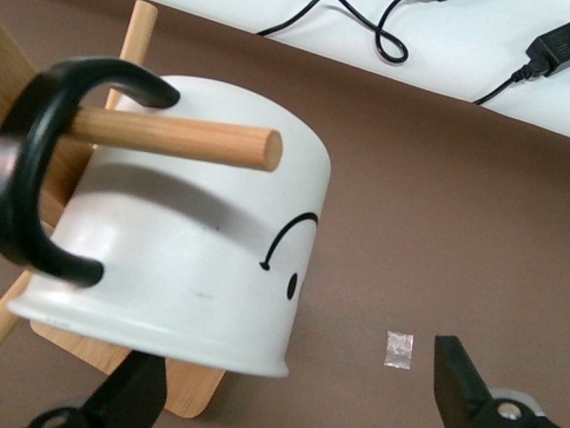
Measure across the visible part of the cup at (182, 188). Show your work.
Actual size ≈ 8.6 cm
Opposite edges: (145, 352), (208, 79)
Apparent size = √((208 - 145)² + (352 - 79)²) = 280 px
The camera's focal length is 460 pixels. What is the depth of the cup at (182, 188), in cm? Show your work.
Distance = focal length × actual size / apparent size = 460 × 8.6 / 280 = 14.1 cm
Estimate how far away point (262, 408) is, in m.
0.372
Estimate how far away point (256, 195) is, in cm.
14.4
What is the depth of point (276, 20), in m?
0.544
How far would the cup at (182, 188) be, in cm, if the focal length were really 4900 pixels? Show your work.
Distance = focal length × actual size / apparent size = 4900 × 8.6 / 280 = 150.5 cm
